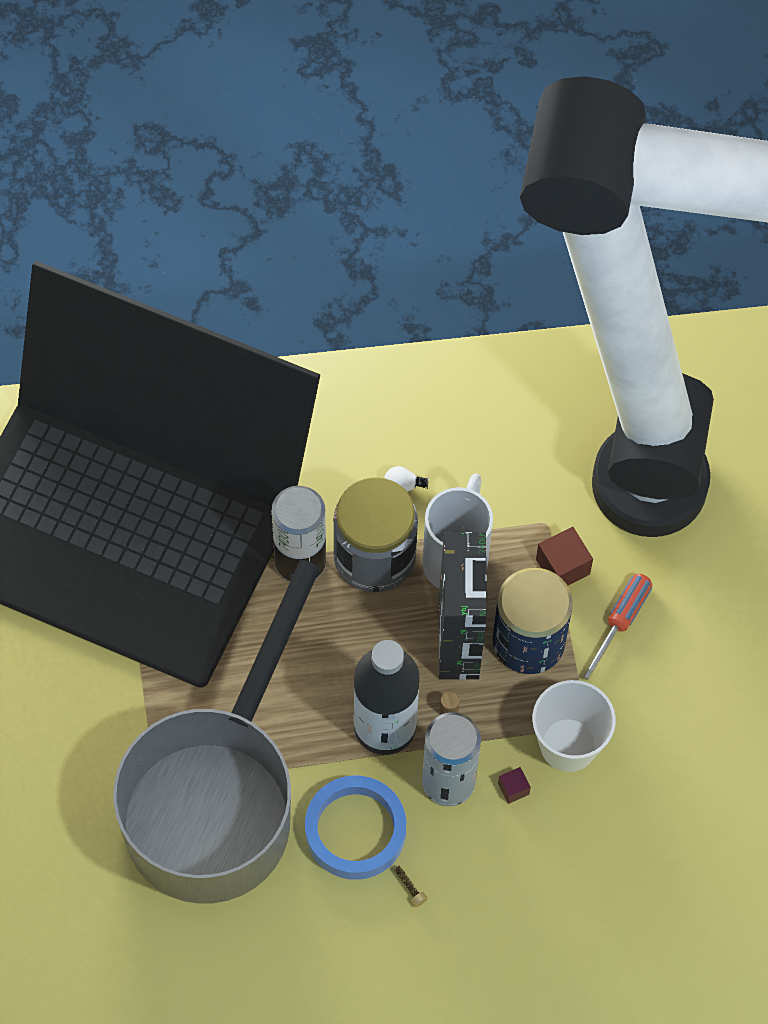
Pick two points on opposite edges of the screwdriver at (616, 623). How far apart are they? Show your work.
True span ≈ 12.7 cm
Edge pixels: (585, 679), (645, 575)
Span in pixels = sqrt((645 - 585)^2 + (679 - 575)^2) = 120 px
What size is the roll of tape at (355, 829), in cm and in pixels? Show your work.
True span ≈ 10.2 cm
Edge pixels: (355, 776), (355, 879)
Span in pixels = 879 - 776 = 103 px
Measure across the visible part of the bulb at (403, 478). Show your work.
True span ≈ 4.5 cm
Edge pixels: (387, 473), (427, 487)
Span in pixels = sqrt((427 - 387)^2 + (487 - 473)^2) = 42 px
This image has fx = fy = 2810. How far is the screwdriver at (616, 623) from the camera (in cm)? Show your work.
Depth = focal length * true span / span in pixels = 2810 * 12.7 / 120 = 297.4 cm
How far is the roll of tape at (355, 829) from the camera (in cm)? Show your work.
Depth = focal length * true span / span in pixels = 2810 * 10.2 / 103 = 278.3 cm
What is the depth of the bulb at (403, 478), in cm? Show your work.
Depth = focal length * true span / span in pixels = 2810 * 4.5 / 42 = 301.1 cm
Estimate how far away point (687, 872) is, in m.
2.764
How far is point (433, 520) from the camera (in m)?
2.845
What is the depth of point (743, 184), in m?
2.405
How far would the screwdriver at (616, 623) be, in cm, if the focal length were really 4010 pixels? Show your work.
Depth = focal length * true span / span in pixels = 4010 * 12.7 / 120 = 424.4 cm
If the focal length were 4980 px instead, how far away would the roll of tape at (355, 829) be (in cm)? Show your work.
Depth = focal length * true span / span in pixels = 4980 * 10.2 / 103 = 493.2 cm
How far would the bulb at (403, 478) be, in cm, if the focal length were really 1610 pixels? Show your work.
Depth = focal length * true span / span in pixels = 1610 * 4.5 / 42 = 172.5 cm
